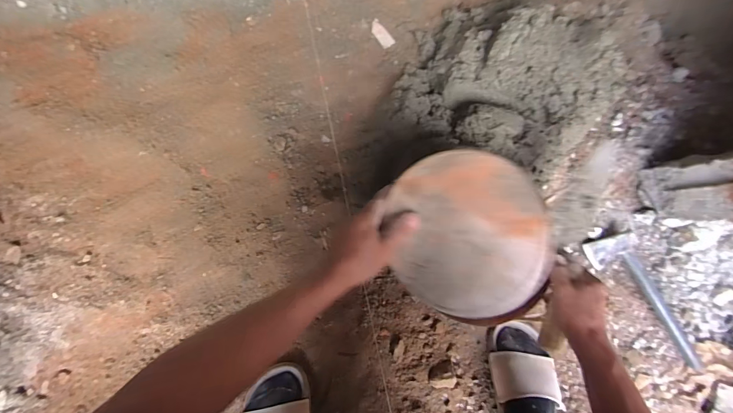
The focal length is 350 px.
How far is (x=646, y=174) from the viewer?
693 mm

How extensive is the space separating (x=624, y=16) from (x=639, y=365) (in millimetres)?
700

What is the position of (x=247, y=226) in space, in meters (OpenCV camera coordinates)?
(-0.210, 0.035, 0.612)

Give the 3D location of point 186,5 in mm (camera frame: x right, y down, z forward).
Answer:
(-323, -360, 620)

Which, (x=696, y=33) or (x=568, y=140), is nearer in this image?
(x=568, y=140)

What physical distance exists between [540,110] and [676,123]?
0.34 meters

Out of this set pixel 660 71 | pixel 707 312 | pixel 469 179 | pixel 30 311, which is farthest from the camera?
pixel 660 71

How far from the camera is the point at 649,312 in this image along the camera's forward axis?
0.65m

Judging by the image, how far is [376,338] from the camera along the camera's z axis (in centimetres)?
62.4

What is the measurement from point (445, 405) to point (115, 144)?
73.7 cm

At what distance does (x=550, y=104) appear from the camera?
59.6 centimetres

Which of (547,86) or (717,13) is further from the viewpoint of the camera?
(717,13)

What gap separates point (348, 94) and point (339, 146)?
0.333 ft

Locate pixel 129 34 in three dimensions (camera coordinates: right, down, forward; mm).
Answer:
(-422, -307, 616)

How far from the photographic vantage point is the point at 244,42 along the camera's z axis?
635mm

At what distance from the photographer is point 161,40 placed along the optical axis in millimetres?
622

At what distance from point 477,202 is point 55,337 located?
69.8 cm

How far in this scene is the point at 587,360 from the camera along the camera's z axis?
0.42m

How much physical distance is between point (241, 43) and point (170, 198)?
0.31 metres

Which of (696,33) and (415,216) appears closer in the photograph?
(415,216)

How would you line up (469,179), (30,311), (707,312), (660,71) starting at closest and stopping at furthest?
(469,179) < (30,311) < (707,312) < (660,71)

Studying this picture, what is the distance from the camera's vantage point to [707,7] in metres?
0.74

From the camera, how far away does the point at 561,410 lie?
0.62m
